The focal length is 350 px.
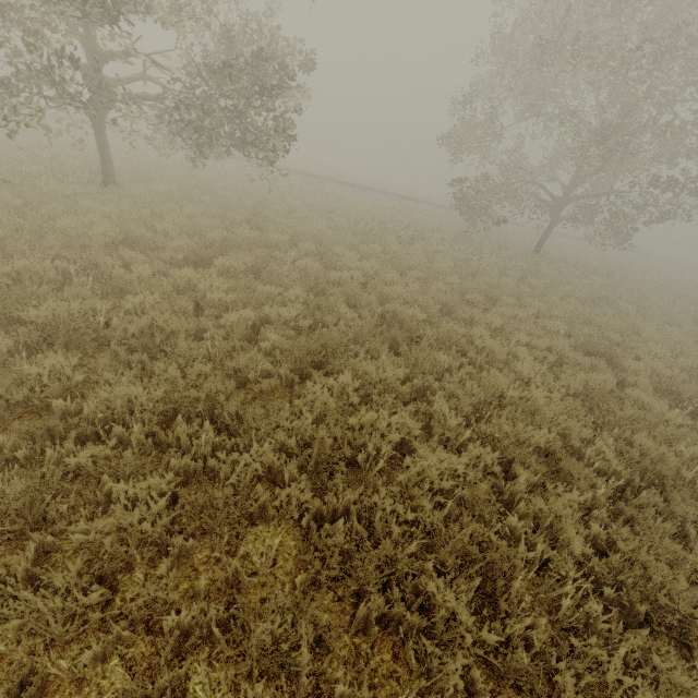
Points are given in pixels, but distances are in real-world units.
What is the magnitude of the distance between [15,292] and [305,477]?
493 cm

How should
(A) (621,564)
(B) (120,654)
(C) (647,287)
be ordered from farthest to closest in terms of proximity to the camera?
(C) (647,287)
(A) (621,564)
(B) (120,654)

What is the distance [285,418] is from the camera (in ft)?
14.8

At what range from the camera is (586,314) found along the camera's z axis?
1159cm

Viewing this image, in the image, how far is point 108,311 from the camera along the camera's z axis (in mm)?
5914

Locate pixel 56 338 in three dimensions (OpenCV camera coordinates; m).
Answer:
(-4.03, -0.14, 4.81)

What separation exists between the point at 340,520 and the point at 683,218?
2215 centimetres

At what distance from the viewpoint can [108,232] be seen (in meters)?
7.99

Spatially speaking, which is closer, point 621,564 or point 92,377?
point 621,564

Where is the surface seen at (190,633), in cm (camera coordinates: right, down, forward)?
(-117, 210, 258)

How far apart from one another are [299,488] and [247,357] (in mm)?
2179

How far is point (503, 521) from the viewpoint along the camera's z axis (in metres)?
3.85

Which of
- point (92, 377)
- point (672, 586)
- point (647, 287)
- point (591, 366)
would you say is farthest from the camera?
point (647, 287)

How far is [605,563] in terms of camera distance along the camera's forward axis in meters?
3.78

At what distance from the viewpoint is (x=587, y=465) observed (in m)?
5.43

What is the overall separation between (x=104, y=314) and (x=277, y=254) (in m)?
5.57

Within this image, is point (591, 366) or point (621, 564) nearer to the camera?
point (621, 564)

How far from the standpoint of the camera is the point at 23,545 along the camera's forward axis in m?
2.90

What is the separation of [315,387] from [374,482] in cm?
146

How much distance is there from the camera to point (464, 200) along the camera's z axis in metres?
19.8

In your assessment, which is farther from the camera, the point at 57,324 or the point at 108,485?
the point at 57,324

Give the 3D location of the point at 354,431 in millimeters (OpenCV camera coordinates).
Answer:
(76, 1046, 4434)
